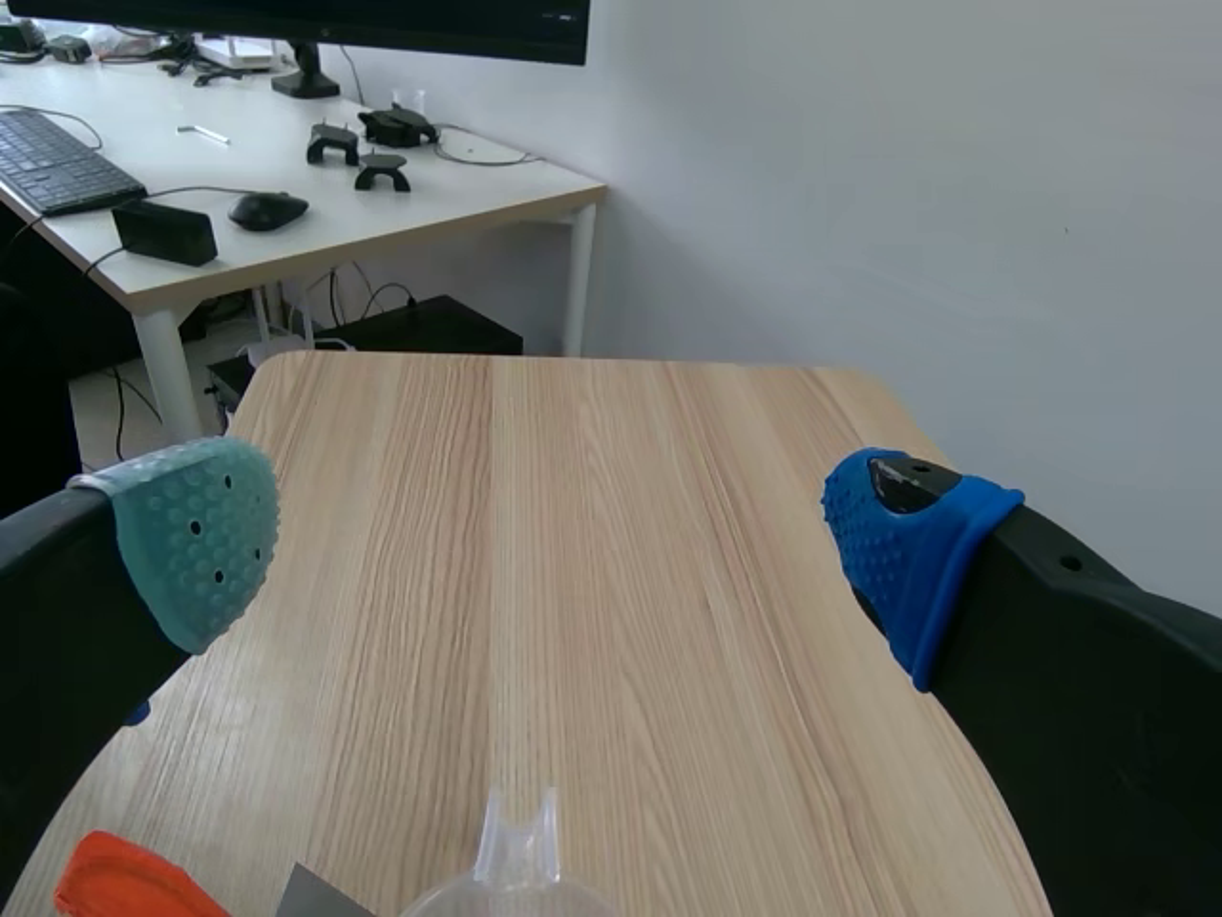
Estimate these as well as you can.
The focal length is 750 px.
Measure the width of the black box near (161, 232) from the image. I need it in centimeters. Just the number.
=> 5.5
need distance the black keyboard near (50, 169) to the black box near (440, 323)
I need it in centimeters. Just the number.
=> 57.1
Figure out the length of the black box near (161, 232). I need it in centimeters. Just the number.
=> 11.0
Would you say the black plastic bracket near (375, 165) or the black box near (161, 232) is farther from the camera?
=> black plastic bracket
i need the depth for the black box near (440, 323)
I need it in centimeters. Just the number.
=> 131.5
